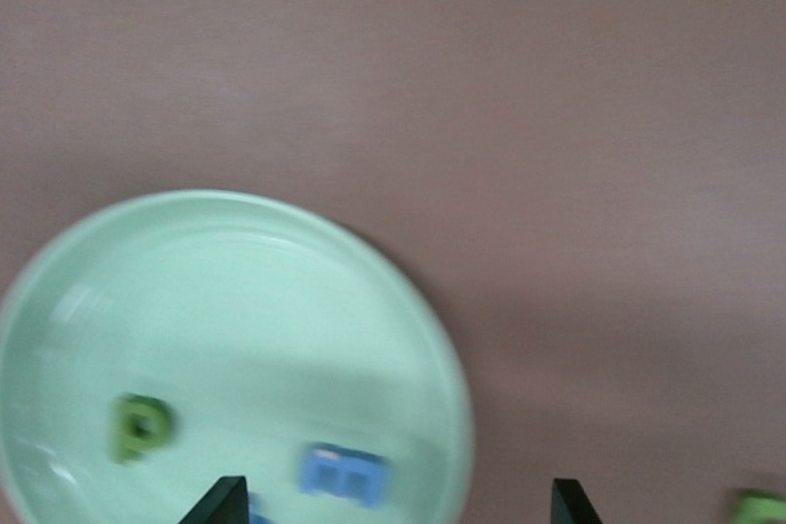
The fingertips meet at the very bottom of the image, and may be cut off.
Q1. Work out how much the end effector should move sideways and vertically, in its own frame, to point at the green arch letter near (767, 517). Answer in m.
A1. right 0.170, then down 0.043

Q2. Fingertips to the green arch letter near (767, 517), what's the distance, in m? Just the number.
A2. 0.192

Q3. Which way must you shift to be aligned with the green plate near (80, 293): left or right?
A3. left

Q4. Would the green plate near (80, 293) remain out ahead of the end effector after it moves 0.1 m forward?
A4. No.

